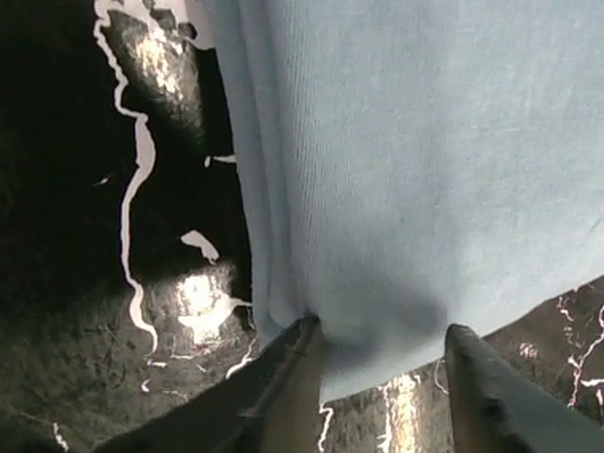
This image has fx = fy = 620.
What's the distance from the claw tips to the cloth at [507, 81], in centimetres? ~7.5 cm
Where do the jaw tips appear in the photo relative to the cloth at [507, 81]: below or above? below
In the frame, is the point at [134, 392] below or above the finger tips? below
